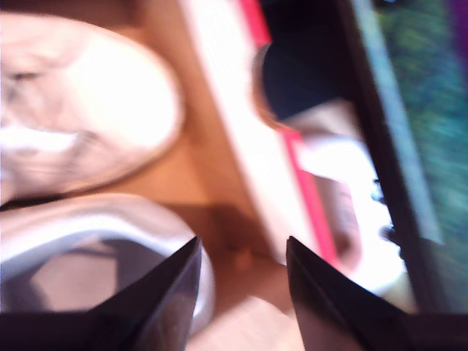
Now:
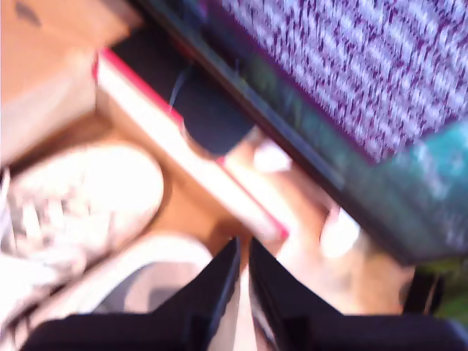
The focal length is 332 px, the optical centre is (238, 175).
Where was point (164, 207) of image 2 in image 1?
[157, 162]
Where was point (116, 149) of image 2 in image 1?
[132, 50]
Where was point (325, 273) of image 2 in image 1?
hidden
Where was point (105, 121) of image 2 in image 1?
[130, 9]
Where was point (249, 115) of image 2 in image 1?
[345, 90]
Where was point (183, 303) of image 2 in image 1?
on the gripper
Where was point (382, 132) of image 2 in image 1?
out of view
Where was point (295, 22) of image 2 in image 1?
out of view
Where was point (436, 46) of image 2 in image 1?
out of view
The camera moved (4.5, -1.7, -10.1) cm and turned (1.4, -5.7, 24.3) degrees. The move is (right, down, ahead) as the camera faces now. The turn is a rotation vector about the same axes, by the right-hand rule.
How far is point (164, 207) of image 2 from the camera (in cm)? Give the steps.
Same point in image 1: (157, 162)
Lens distortion: small
With the camera's turn undone = (157, 162) rotated by (-1.4, 5.7, -24.3) degrees = (194, 197)
Shift in x = 194 − 164 = 30 px
Pixels from centre = 194 − 238 = -44 px
Depth = (focal length × move right − pixels from centre × move ahead) / shift = (332 × 4.5 − (-44) × (-10.1)) / 30 = (1494 − 444.4) / 30 = 1049.6 / 30 = 35.0 cm
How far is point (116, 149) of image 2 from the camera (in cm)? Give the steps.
Same point in image 1: (132, 50)
Lens distortion: small
With the camera's turn undone = (132, 50) rotated by (-1.4, 5.7, -24.3) degrees = (129, 108)
Shift in y = 108 − 149 = -41 px
Pixels from centre = 108 − 175 = -67 px
Depth = (focal length × move down − pixels from centre × move ahead) / shift = (332 × (-1.7) − (-67) × (-10.1)) / (-41) = (-564.4 − 676.7) / (-41) = -1241.1 / (-41) = 30.3 cm
